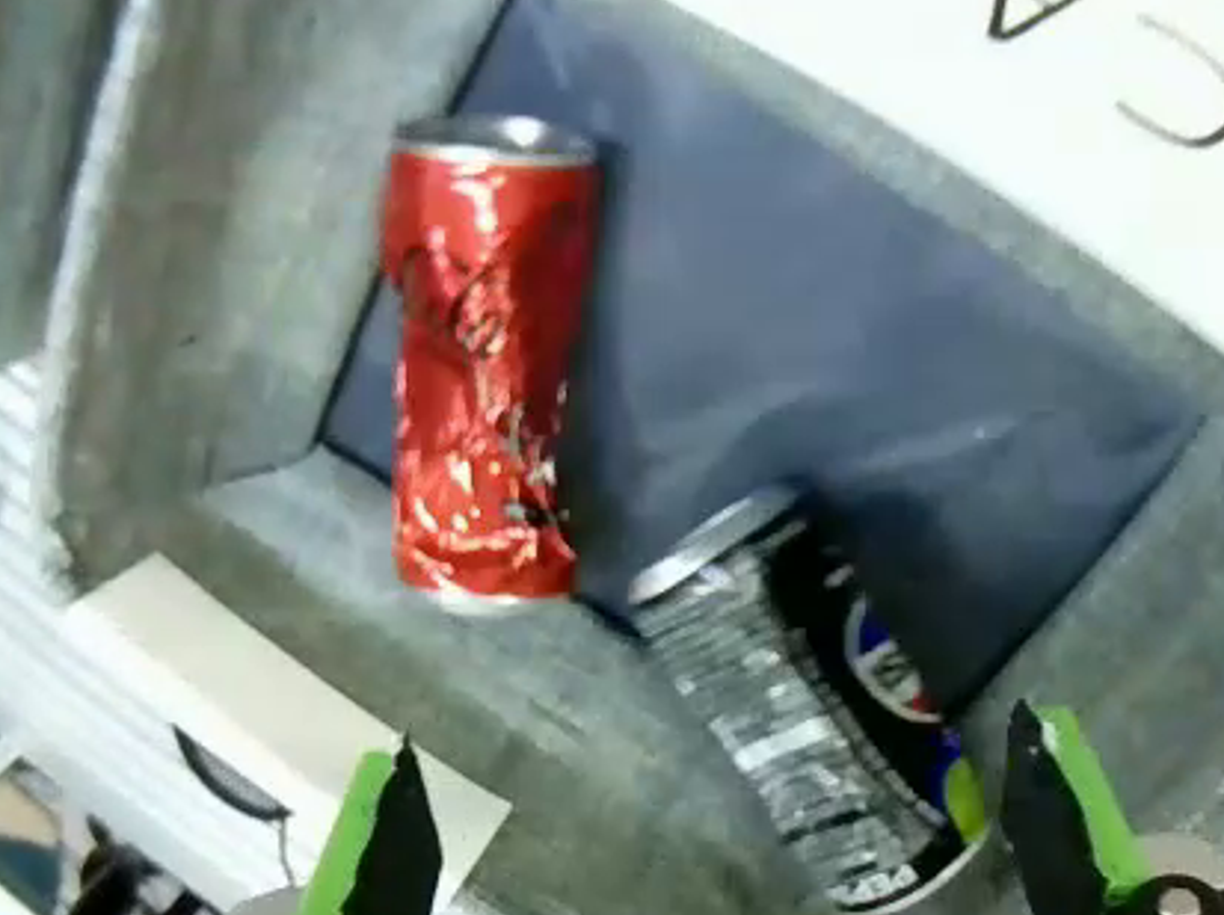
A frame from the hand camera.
[request] For a person standing where the camera is and facing the same way, which hand, right or left, is nearer to the dark can near (810, 694)?
[reply] right
[request] Which edge of the image, right or left, should be trimmed inward to remove the dark can near (810, 694) while keeping the red can near (484, 368)?
[reply] right
[request] Scanning this photo from bottom to top, which do you reach first, the red can near (484, 368) or the dark can near (810, 694)?
[reply] the dark can
